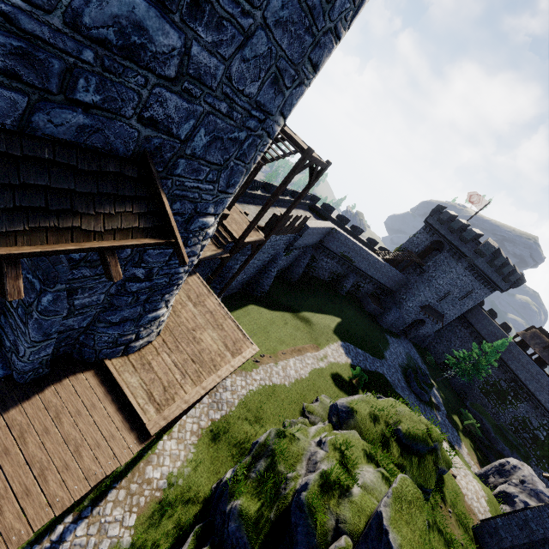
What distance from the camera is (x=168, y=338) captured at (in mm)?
8828

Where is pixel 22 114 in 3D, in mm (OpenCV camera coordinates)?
(-2465, -1566, 2688)

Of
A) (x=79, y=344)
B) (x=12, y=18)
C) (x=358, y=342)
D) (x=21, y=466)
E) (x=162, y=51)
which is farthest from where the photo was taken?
(x=358, y=342)

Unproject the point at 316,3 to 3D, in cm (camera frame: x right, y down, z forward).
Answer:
(60, -392, 396)

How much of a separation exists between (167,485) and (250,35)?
46.8 feet

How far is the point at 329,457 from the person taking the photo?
10906mm

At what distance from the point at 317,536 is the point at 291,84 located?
11930 mm

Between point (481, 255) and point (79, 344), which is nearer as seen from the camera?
point (79, 344)

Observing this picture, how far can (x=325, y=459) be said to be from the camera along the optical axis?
10.9 meters

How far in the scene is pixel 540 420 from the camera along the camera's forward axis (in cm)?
3416

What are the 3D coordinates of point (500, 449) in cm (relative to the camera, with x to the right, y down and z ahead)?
(2634, 2044, 3198)

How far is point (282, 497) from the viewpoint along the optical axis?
9.76m

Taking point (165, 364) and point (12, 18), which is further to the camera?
point (165, 364)

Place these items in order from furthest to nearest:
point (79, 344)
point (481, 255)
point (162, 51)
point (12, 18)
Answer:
point (481, 255)
point (79, 344)
point (162, 51)
point (12, 18)

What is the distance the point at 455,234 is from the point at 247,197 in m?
31.1

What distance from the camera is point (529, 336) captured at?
1516 inches

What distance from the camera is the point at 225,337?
10.4 m

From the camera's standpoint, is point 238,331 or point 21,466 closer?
point 21,466

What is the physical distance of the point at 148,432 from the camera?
21.9 feet

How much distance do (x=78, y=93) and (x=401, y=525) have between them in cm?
1157

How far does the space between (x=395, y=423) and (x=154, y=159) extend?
17.3 meters

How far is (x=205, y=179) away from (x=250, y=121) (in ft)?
4.42

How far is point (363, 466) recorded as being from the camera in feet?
37.4
